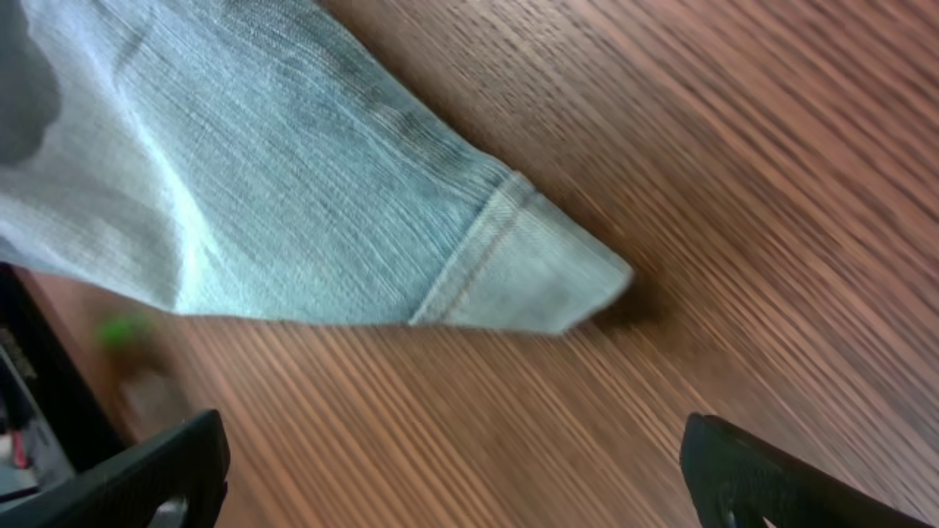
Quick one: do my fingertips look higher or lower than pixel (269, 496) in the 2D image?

Higher

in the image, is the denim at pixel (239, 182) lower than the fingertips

No

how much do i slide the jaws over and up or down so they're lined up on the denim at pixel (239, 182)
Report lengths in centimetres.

Left by 8.2 cm; up by 2.6 cm

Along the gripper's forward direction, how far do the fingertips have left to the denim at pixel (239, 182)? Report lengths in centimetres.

9.6 cm

